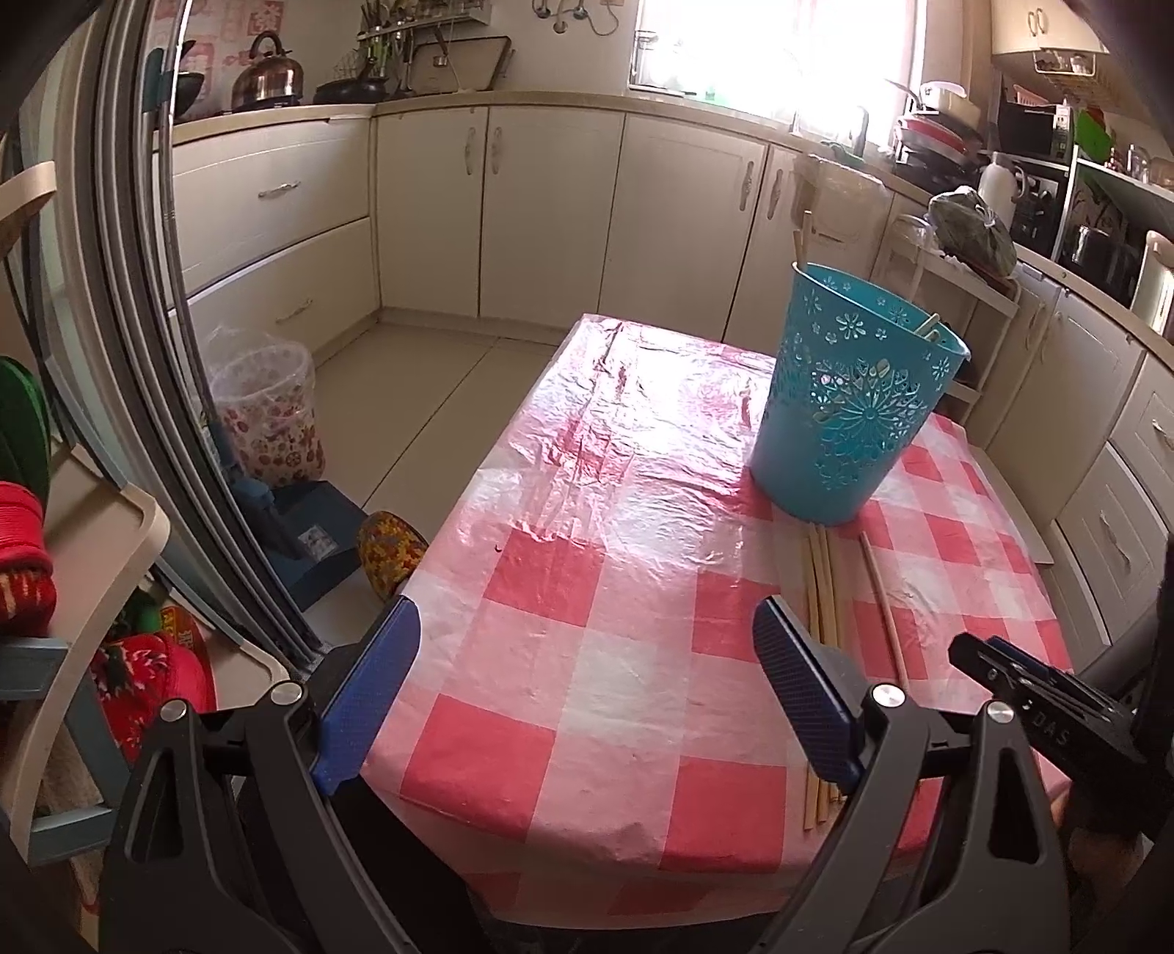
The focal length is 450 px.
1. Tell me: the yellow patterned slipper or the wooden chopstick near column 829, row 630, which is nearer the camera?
wooden chopstick
